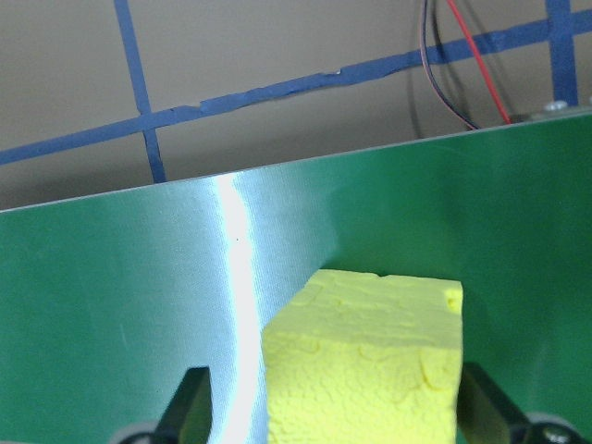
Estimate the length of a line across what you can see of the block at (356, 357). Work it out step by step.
Physical size ≈ 6.0 cm
Opposite edges: (263, 357), (462, 357)
Size in the image = 462 − 263 = 199 px
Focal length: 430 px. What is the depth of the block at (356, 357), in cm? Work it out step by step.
Distance = focal length × physical size / size in the image = 430 × 6.0 / 199 = 13.0 cm
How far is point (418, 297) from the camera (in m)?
0.155
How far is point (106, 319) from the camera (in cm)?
23.1
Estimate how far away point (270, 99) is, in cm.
24.9
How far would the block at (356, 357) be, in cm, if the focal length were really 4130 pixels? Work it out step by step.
Distance = focal length × physical size / size in the image = 4130 × 6.0 / 199 = 124.5 cm
